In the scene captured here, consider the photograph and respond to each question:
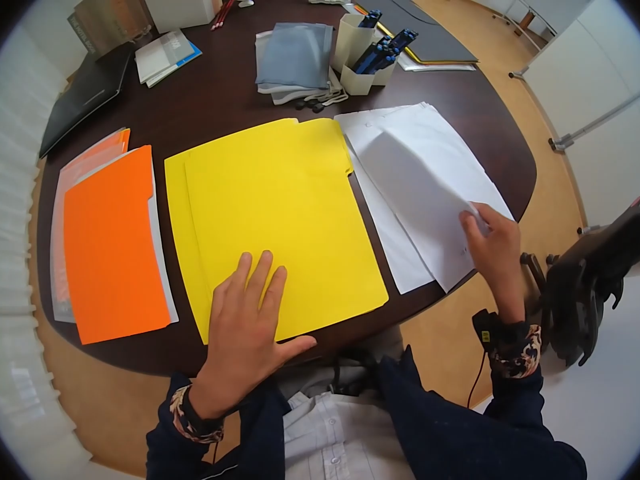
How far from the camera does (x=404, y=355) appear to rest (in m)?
0.45

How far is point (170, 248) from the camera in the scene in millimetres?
306

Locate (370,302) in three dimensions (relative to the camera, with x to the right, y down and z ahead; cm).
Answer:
(6.6, 8.2, 31.2)

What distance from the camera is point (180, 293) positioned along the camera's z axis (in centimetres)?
29.8

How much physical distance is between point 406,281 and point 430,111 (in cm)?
30.8

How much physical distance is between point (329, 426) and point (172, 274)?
33.9 cm

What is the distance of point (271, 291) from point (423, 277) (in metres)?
0.21

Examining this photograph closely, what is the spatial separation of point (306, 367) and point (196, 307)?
0.713 feet

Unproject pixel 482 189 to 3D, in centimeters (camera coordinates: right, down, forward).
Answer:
(28.7, -9.1, 36.2)

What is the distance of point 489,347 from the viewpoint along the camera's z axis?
28.6 centimetres

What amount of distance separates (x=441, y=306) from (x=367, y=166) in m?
0.91

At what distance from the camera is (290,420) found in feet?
1.09

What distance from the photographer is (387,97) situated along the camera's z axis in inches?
15.15

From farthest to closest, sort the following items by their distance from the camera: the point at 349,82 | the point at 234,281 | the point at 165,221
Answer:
the point at 349,82 > the point at 165,221 > the point at 234,281

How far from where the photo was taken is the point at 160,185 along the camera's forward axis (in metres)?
0.32

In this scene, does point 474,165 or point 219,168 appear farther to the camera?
point 474,165

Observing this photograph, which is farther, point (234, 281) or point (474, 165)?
point (474, 165)

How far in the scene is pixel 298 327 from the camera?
11.70 inches

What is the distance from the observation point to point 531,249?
1.21m

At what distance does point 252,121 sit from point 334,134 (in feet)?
0.44

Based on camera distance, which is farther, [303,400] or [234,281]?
[303,400]

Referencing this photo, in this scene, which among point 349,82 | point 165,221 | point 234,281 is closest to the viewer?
point 234,281

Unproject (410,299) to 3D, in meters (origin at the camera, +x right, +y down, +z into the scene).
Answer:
(0.128, 0.083, 0.325)
